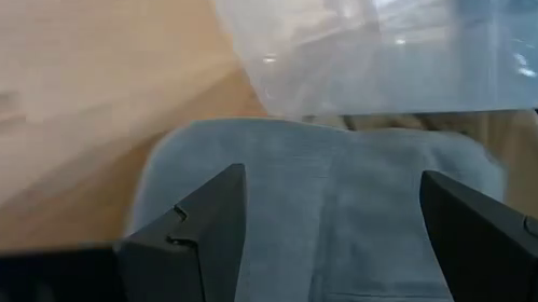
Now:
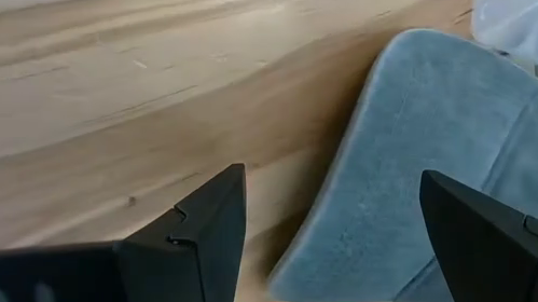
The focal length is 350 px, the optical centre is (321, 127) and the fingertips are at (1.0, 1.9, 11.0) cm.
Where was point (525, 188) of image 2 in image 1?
[354, 221]
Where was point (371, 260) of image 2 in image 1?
out of view
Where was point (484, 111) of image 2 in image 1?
[295, 170]
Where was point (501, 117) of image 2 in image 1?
[312, 169]
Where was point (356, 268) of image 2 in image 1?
out of view
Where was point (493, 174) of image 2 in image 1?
[323, 221]
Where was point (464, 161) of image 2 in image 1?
[285, 218]
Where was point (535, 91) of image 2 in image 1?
[344, 140]
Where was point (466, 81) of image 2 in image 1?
[266, 150]
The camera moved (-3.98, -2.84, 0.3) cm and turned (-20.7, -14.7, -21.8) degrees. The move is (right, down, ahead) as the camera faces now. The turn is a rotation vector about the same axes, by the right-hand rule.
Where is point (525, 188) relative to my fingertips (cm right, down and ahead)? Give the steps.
Same point in image 1: (354, 221)
Lens distortion: small
Without the rotation = (354, 221) rotated by (20.7, 14.7, 21.8) degrees = (430, 119)
Parallax in x = 430 - 525 = -95 px
Pixels from centre = 430 - 321 = 109 px
Depth = (focal length * move right - pixels from centre * move ahead) / parallax = (350 * (-3.98) - 109 * 0.3) / (-95) = (-1393 - 32.7) / (-95) = -1425.7 / (-95) = 15.0 cm
Right of the camera = (x - centre x) * depth / focal length = (525 - 321) * 15.0 / 350 = 8.7 cm
Down from the camera = (y - centre y) * depth / focal length = (188 - 127) * 15.0 / 350 = 2.6 cm
Offset = (right, down, depth) - fingertips = (8.7, 2.6, 15.0) - (1.0, 1.9, 11.0) = (7.7, 0.7, 4.0) cm
Would the fingertips close on that exact spot? no
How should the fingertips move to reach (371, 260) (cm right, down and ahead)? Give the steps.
Same point in image 1: out of view, so can't triangulate
Depth by eye ≈ 14.2 cm
Right of the camera = (x - centre x) * depth / focal length = (371 - 321) * 14.2 / 350 = 2.0 cm
Down from the camera = (y - centre y) * depth / focal length = (260 - 127) * 14.2 / 350 = 5.4 cm
Offset = (right, down, depth) - fingertips = (2.0, 5.4, 14.2) - (1.0, 1.9, 11.0) = (1.0, 3.5, 3.2) cm
Would the fingertips close on that exact spot? no
